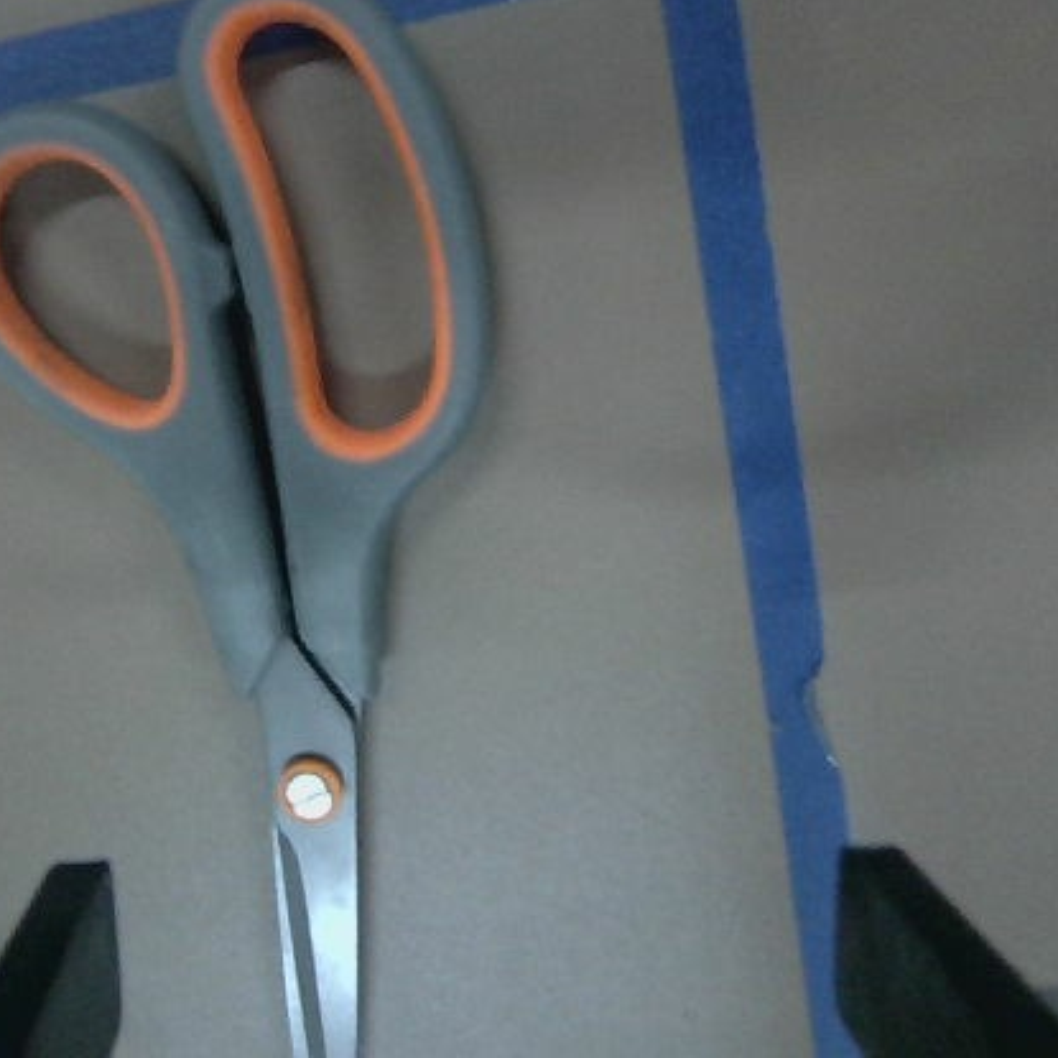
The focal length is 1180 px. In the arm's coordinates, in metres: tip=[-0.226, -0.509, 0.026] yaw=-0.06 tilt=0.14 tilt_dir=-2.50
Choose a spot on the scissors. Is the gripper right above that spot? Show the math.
Scissors: at (281, 495)
Spot straight below the gripper: (475, 774)
Gap right in the picture ≈ -0.028 m
Gap up in the picture ≈ 0.047 m
Picture right, in the arm's axes = (cos(yaw), sin(yaw)) = (cos(-0.06), sin(-0.06)) = (0.998, -0.060)
Picture up, in the arm's axes = (-sin(yaw), cos(yaw)) = (0.060, 0.998)
Move = gap right × picture right + gap up × picture up = -0.028 × (0.998, -0.060) + 0.047 × (0.060, 0.998) = (-0.025, 0.049) m
New position = tip + move = (-0.226, -0.509) + (-0.025, 0.049) = (-0.251, -0.460) m
Length of the move = √((-0.025)² + 0.049²) = 0.055 m
Lined up (within 0.02 m)? 0.055 ≥ 0.02, so no
